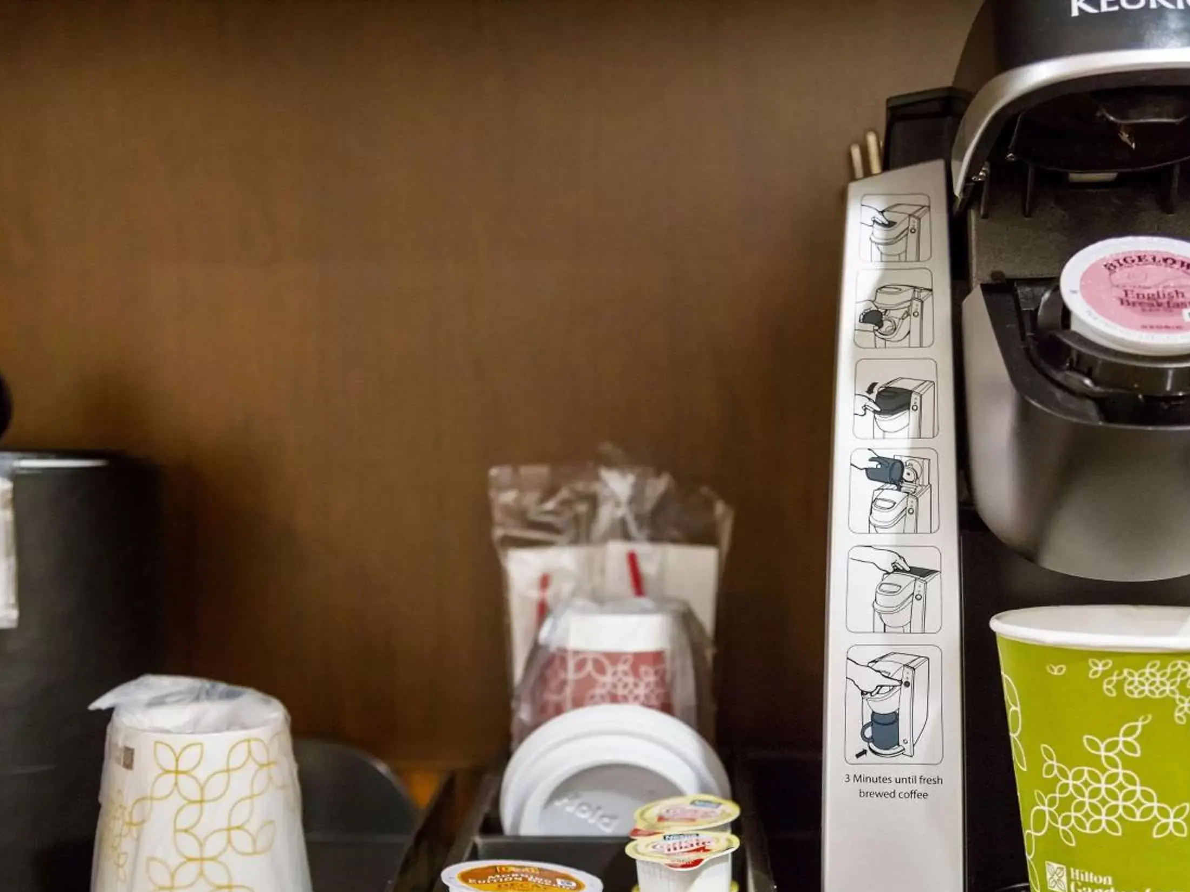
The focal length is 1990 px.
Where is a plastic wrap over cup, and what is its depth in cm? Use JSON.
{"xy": [205, 821], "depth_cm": 60.8}
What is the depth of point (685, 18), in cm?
80.0
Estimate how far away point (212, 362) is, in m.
0.821
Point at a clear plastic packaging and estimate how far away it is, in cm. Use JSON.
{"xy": [603, 541], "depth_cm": 80.0}
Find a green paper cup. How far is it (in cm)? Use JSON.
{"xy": [1133, 769], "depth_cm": 53.9}
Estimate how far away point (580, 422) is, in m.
0.817
